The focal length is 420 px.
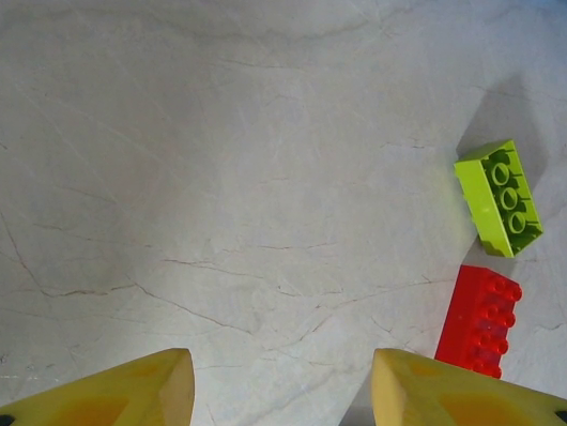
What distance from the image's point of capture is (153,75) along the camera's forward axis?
185mm

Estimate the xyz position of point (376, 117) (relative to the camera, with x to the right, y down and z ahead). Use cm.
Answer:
(5.2, -5.3, 23.5)

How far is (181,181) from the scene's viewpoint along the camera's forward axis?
0.190 metres

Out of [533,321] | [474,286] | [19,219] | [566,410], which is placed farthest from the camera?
[533,321]

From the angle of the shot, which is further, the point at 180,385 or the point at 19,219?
the point at 19,219

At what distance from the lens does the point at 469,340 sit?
23.8 cm

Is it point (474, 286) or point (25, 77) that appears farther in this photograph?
point (474, 286)

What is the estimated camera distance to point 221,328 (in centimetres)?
19.7

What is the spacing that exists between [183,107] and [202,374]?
12.3 cm

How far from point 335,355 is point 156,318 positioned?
0.097 meters

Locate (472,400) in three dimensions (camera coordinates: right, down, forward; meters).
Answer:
(0.032, 0.032, 0.070)

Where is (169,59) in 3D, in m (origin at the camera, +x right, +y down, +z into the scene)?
(-0.051, -0.069, 0.188)

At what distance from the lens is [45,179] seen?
167 millimetres

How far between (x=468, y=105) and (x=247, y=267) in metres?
0.175

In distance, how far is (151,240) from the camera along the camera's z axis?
184mm

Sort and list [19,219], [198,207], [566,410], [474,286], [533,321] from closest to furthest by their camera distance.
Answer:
[566,410] < [19,219] < [198,207] < [474,286] < [533,321]

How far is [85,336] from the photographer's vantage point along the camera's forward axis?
6.79 inches

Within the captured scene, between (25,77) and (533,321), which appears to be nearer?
(25,77)

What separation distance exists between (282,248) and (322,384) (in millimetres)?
76

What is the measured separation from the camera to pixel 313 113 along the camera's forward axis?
219mm

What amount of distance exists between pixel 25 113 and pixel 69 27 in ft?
0.133

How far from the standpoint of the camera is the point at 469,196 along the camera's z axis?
0.254 metres

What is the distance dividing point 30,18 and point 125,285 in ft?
0.376
